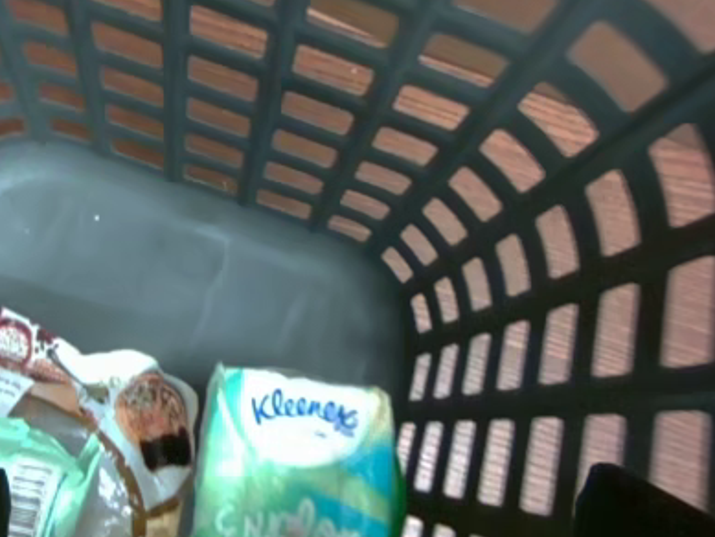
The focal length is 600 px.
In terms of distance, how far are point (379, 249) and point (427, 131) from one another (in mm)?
85

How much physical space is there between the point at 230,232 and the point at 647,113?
0.188 meters

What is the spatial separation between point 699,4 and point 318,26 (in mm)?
93

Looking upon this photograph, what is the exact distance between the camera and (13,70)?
21.9cm

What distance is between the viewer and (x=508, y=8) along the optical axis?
0.157 metres

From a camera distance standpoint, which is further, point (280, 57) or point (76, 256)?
point (76, 256)

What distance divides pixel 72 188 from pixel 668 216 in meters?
0.243

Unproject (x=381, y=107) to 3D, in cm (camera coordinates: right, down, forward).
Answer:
(0.7, -5.3, 19.9)

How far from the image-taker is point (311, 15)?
17.2cm

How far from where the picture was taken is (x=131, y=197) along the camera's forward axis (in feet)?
0.912

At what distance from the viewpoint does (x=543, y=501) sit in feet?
0.534

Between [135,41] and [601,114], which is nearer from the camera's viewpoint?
[601,114]

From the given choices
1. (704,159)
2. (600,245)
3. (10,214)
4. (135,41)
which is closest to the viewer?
(704,159)

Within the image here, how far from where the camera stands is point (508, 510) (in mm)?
174

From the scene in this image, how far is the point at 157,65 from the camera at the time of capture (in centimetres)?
20.4

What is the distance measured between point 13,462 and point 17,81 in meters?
0.148

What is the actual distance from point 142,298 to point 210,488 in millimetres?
142

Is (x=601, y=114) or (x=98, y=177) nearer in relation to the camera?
(x=601, y=114)

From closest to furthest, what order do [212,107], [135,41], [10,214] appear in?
[135,41], [212,107], [10,214]

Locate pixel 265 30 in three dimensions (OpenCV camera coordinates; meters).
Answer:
(-0.028, -0.072, 0.180)

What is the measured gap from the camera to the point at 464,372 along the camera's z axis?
229 mm

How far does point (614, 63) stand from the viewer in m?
0.156

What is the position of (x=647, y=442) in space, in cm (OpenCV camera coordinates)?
(6.3, 3.8, 13.8)
